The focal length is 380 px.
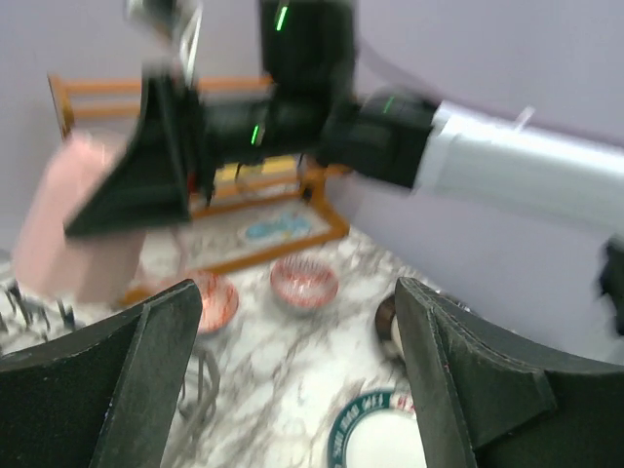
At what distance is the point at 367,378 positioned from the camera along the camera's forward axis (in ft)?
1.970

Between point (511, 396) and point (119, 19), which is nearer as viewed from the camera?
point (511, 396)

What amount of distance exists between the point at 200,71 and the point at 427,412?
2.406ft

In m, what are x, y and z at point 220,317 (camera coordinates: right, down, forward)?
(-0.153, 0.126, 0.618)

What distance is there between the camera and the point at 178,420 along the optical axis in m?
0.491

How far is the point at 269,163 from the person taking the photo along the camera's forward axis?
72.8 centimetres

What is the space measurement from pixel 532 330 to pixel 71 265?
0.776 meters

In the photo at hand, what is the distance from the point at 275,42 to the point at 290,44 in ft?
0.037

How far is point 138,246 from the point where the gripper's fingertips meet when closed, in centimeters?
18.7

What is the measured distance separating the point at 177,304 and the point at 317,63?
0.219 metres

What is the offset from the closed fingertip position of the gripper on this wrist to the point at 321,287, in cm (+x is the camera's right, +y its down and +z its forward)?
(1.8, 7.0, 55.5)

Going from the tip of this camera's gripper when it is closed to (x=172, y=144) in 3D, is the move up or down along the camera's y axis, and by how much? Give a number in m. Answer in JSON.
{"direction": "up", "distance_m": 0.080}

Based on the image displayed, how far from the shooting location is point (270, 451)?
48.8 cm

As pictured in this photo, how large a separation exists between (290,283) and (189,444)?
0.309 m

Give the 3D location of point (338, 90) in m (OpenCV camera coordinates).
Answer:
(0.018, -0.113, 0.288)

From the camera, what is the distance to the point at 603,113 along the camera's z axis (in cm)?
54.6

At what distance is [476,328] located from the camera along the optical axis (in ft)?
0.302

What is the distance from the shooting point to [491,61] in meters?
0.622

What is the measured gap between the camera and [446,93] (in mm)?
692

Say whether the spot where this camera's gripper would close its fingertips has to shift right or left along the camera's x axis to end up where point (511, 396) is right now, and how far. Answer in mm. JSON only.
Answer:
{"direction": "right", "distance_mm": 41}

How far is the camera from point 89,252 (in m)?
0.262

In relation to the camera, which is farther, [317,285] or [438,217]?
[438,217]

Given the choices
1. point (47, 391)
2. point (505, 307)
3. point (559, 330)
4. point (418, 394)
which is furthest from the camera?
point (505, 307)

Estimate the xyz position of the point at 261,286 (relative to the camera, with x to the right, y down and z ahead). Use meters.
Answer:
(-0.100, 0.087, 0.708)

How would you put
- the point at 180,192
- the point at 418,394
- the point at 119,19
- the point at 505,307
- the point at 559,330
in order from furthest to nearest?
the point at 505,307
the point at 559,330
the point at 119,19
the point at 180,192
the point at 418,394

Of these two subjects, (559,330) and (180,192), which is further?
(559,330)

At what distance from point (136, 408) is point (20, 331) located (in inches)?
23.38
